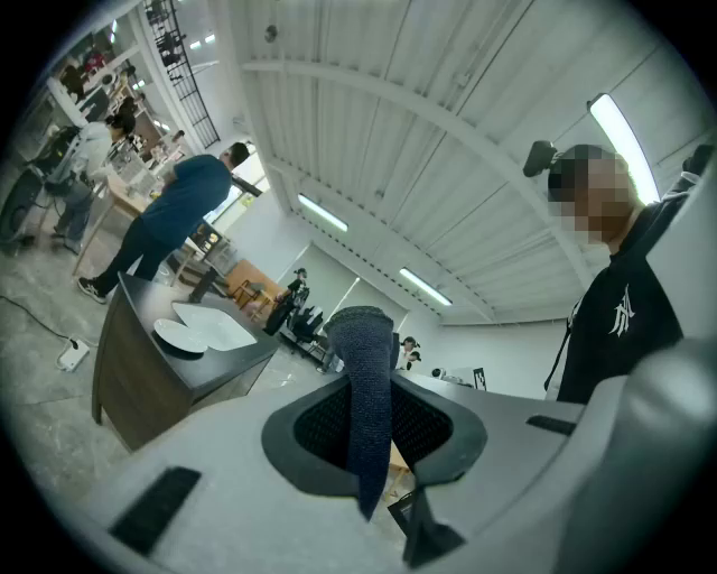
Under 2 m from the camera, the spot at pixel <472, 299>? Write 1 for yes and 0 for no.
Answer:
0
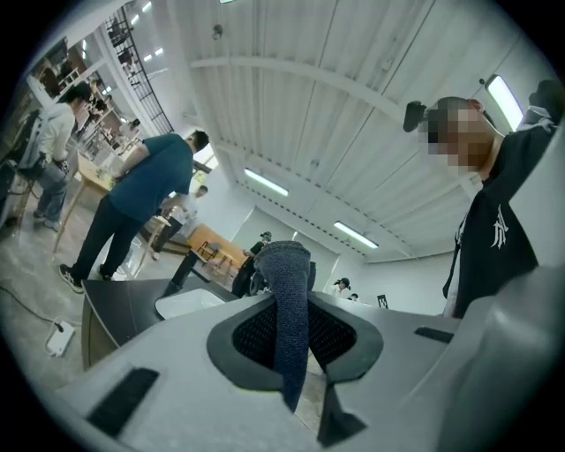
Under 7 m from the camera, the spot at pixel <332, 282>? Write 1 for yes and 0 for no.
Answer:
1
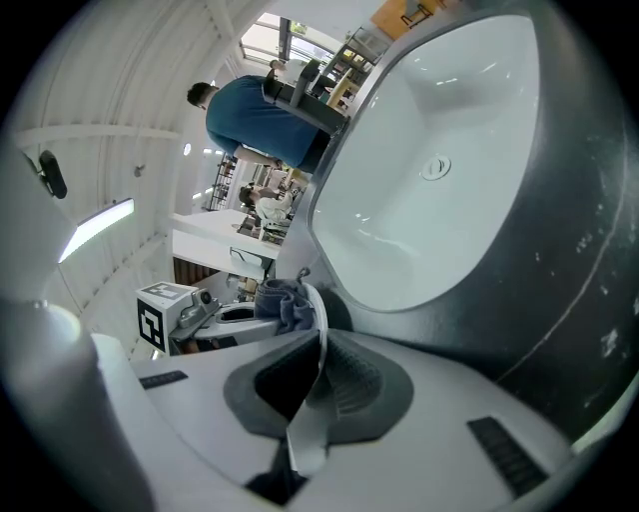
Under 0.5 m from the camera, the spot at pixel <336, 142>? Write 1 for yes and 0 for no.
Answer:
1
